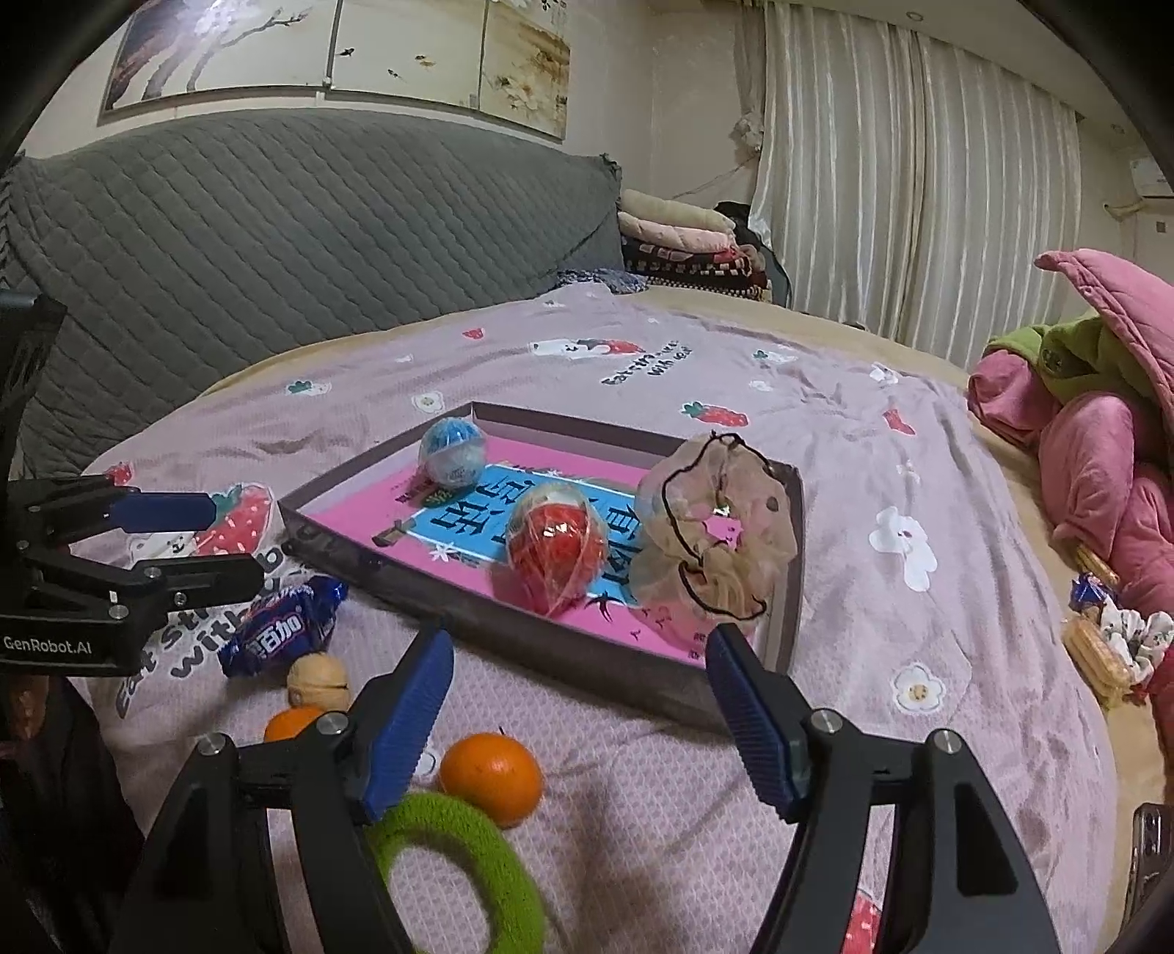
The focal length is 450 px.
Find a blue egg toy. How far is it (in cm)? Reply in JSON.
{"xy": [453, 450], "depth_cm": 28.7}
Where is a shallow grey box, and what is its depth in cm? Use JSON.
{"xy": [513, 632], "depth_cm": 19.0}
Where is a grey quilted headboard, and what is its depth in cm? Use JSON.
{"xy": [293, 235], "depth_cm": 60.9}
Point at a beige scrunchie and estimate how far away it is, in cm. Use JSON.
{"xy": [715, 525], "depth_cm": 23.4}
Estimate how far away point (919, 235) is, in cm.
163.8
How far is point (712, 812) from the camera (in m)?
0.137
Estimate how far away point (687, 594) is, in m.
0.206
